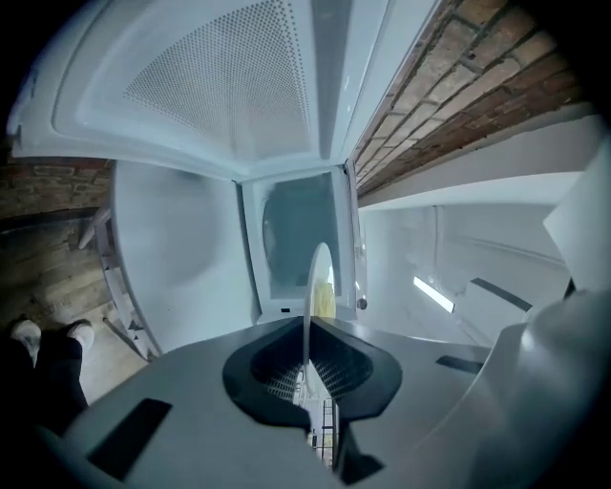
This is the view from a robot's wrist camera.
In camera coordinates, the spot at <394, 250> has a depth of three hundred seventeen centimetres.
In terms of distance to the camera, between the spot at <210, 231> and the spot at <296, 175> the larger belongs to the spot at <296, 175>.
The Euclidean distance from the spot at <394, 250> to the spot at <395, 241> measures twenty-three centimetres.
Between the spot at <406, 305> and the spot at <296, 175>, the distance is four hundred seven centimetres.
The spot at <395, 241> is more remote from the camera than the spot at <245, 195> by two hundred eighty-four centimetres.
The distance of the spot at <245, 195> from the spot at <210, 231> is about thirteen centimetres.
